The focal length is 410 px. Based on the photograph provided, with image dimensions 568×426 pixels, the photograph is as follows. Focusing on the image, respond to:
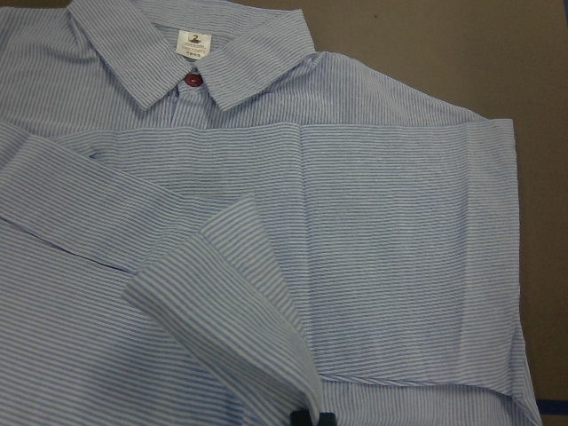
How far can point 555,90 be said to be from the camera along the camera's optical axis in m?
0.391

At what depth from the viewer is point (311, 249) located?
294mm

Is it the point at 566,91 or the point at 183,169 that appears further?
the point at 566,91

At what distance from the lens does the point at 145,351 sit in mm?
250

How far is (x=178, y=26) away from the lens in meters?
0.332

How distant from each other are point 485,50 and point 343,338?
30.4 cm

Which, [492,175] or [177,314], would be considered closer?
[177,314]

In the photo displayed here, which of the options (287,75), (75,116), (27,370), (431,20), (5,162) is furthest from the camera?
(431,20)

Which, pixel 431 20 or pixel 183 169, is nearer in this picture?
pixel 183 169

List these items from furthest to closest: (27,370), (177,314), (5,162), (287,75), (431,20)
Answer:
(431,20), (287,75), (5,162), (27,370), (177,314)

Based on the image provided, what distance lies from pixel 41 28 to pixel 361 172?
0.265 m

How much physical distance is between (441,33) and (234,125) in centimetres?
22.2

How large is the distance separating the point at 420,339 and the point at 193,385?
15.4cm

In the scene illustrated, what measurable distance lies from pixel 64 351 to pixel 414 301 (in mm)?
229

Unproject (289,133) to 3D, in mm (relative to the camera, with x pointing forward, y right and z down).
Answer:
(316, 4, -63)

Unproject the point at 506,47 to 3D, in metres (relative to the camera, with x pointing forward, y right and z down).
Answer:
(0.395, 0.213, -0.162)

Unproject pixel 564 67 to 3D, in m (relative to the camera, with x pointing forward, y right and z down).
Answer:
(0.403, 0.275, -0.145)

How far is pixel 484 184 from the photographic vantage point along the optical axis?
1.099ft

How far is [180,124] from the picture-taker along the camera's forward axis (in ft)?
1.001

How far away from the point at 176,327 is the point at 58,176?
0.164 metres

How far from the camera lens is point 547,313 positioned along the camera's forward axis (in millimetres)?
316

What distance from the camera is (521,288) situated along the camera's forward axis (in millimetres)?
319

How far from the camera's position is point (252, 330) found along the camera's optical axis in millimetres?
172
